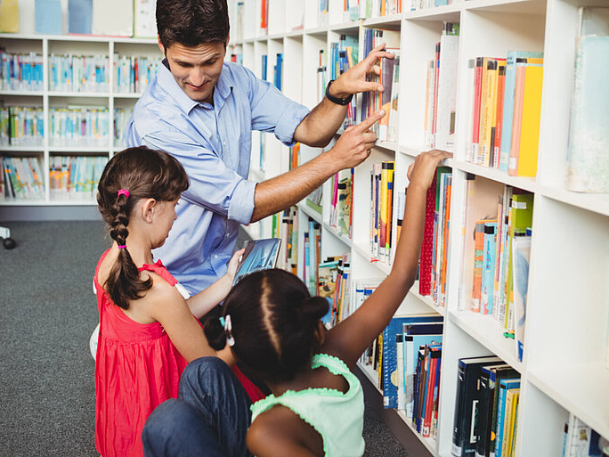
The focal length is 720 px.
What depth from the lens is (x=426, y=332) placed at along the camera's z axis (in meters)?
1.93

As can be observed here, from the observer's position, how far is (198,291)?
6.82 ft

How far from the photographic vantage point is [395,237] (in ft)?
6.54

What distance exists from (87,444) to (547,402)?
1.47 m

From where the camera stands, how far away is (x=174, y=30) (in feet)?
6.05

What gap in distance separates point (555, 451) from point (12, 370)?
7.02 ft

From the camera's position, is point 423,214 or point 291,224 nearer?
point 423,214

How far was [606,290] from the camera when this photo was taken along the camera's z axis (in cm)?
132

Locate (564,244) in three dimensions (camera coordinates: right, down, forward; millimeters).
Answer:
(473, 29, 1294)

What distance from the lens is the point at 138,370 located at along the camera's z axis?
5.51 feet

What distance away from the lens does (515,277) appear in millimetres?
1451

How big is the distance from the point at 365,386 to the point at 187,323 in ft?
3.42

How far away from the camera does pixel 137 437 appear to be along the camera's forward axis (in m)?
1.70

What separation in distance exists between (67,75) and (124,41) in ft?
1.65

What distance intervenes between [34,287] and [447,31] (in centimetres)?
286

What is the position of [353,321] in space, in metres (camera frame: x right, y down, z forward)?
(0.10, 0.19, 1.45)

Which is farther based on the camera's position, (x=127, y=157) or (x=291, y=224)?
(x=291, y=224)

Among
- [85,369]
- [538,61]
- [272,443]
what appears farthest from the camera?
[85,369]

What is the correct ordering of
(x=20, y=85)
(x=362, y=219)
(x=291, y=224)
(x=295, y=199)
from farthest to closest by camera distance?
1. (x=20, y=85)
2. (x=291, y=224)
3. (x=362, y=219)
4. (x=295, y=199)

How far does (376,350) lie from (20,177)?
403cm

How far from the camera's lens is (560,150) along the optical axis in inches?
49.9

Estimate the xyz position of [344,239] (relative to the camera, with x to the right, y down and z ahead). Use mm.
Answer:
(134, 36, 2415)

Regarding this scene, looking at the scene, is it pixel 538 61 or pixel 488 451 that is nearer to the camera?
pixel 538 61
